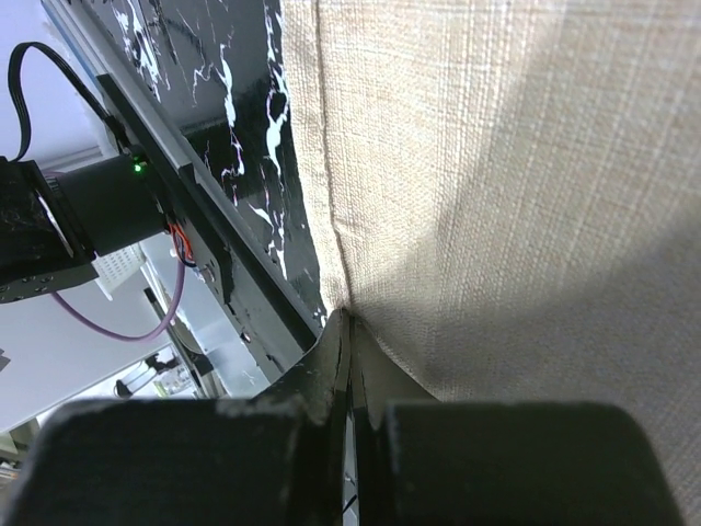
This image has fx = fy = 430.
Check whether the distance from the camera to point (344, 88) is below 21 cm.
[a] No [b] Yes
b
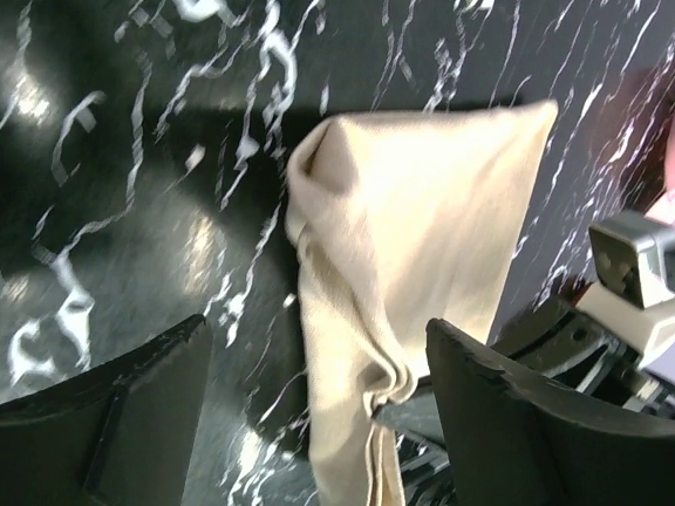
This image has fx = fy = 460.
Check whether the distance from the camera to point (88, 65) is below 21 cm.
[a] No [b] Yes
b
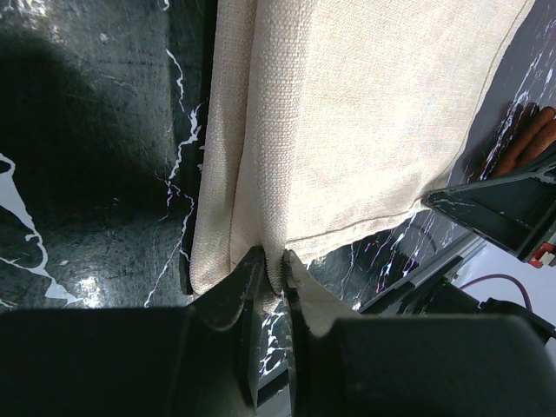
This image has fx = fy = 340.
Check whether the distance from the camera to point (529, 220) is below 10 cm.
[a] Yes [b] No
b
